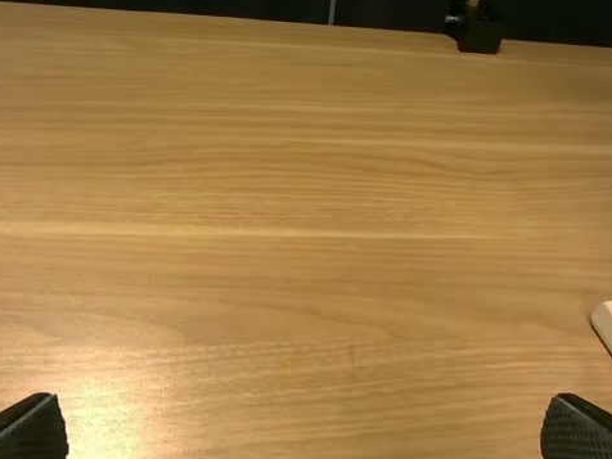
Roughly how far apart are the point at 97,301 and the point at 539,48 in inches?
22.61

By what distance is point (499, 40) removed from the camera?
1.842 ft

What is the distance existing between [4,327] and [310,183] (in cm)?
20.5

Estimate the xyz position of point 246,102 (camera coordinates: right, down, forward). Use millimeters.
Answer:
(-51, -107, 428)

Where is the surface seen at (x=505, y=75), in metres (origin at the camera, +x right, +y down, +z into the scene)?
(0.207, -0.160, 0.531)

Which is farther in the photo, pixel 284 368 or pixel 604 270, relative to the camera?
pixel 604 270

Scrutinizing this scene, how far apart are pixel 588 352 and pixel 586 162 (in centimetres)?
20.9

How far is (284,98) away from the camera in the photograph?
1.443ft

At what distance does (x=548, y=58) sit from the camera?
1.910ft

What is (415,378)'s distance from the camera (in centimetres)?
24.4

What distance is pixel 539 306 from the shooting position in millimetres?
290

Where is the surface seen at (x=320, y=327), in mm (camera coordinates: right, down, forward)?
(8, 51, 261)

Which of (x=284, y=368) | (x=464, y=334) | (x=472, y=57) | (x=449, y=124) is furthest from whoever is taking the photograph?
(x=472, y=57)

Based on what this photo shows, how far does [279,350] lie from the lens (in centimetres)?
24.7

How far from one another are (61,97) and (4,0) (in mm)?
237

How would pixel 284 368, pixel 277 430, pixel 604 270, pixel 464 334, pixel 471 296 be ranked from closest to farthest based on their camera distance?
1. pixel 277 430
2. pixel 284 368
3. pixel 464 334
4. pixel 471 296
5. pixel 604 270

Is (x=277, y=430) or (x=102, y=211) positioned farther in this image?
(x=102, y=211)

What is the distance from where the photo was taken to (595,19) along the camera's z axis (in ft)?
2.034

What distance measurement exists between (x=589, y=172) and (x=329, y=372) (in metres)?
0.295

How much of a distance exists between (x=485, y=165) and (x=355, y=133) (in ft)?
0.343

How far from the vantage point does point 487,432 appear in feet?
0.743

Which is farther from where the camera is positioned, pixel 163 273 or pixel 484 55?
pixel 484 55

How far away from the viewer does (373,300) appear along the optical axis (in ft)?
0.918
